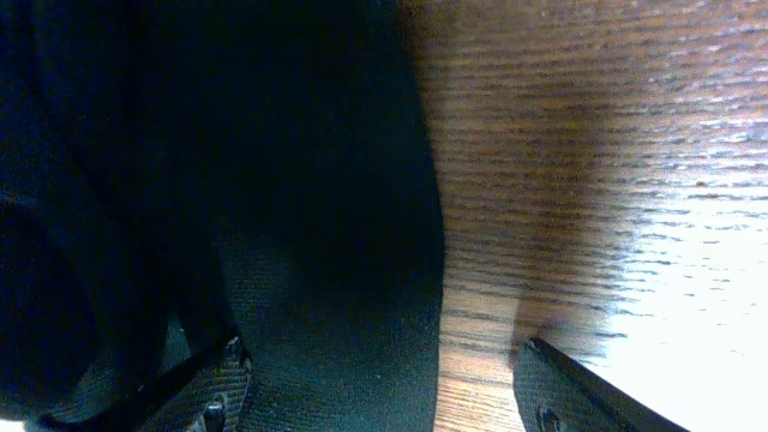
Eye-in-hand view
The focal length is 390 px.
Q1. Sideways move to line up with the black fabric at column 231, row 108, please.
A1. left: 3.5 cm

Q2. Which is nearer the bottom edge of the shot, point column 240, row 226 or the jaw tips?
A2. the jaw tips

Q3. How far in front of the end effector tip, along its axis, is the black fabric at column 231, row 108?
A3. 2.2 cm

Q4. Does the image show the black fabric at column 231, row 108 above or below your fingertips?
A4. above

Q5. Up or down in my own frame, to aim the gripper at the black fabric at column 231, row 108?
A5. up

